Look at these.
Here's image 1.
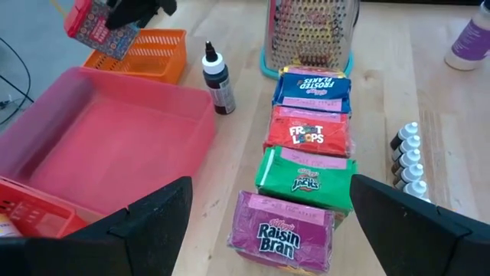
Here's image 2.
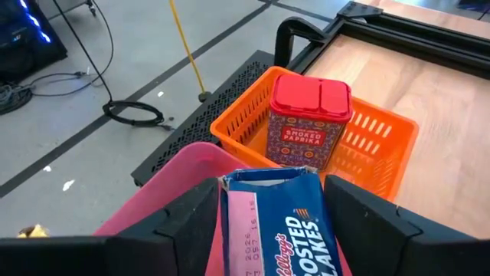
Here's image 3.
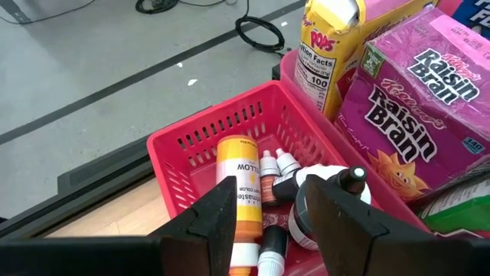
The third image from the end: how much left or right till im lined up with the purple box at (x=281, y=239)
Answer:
Right by 1.3 centimetres.
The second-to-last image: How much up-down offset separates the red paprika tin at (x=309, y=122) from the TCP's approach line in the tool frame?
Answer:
Up by 0.1 centimetres.
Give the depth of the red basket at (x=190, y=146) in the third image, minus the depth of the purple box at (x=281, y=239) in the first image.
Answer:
2.9 centimetres.
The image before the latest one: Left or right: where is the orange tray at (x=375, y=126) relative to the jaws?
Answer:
Right.
